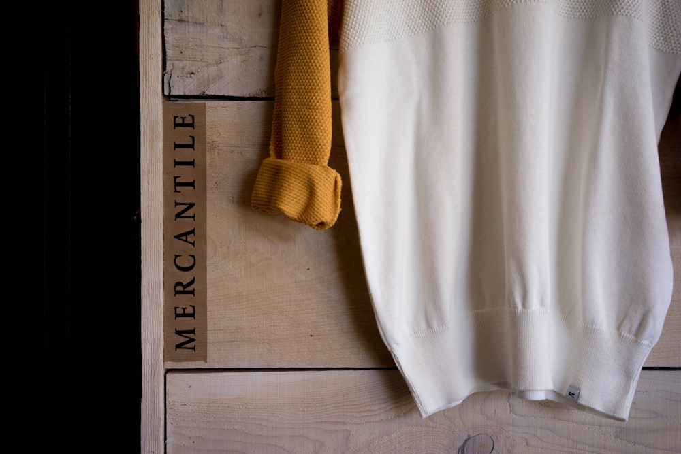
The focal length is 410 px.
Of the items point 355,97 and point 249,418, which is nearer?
point 355,97

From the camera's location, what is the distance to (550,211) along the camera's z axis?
65cm

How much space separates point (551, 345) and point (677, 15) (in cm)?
52

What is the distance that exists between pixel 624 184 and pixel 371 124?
383mm

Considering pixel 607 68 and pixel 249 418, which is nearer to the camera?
pixel 607 68

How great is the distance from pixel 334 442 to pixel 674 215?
70 cm

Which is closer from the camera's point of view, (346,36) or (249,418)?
(346,36)

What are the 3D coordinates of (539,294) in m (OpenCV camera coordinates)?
(0.28, 0.10, 0.59)

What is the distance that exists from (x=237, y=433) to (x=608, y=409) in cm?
60

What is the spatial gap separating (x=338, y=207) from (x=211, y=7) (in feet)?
1.30

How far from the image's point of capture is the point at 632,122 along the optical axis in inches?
23.1

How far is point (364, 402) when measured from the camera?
721 mm

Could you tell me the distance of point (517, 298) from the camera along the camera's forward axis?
1.94ft

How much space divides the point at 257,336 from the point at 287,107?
0.38 metres

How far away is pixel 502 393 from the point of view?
2.41ft

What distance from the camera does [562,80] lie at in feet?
2.05

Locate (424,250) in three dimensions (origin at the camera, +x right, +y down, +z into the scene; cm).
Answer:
(13, 4, 64)

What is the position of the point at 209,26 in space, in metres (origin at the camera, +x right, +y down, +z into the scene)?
(-0.21, -0.33, 0.67)

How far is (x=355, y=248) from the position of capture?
697 millimetres

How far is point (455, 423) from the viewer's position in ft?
2.40

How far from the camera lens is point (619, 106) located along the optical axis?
589 mm
